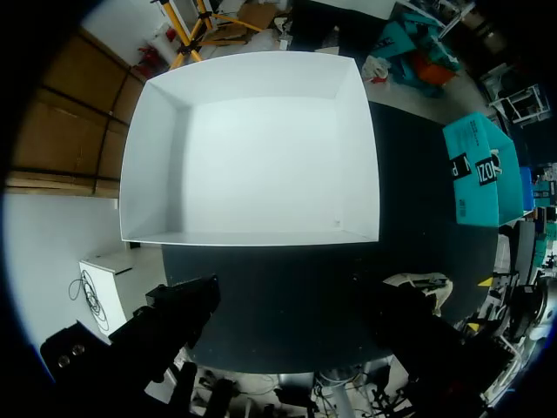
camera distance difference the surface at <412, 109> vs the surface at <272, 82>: 812 mm.
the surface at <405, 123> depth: 349 mm.
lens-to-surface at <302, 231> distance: 345 mm.
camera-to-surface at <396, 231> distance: 352 mm.
